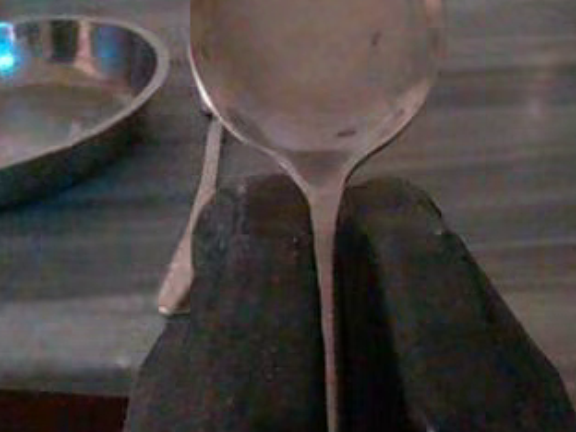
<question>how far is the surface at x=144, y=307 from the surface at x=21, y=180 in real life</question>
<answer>Roughly 3.0 inches in a straight line.</answer>
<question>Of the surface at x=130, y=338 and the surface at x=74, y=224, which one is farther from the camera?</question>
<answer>It's the surface at x=74, y=224.</answer>
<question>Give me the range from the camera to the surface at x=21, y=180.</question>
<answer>Estimated at 10.4 inches.</answer>
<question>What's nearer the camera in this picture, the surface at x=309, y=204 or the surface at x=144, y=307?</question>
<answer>Looks like the surface at x=309, y=204.</answer>
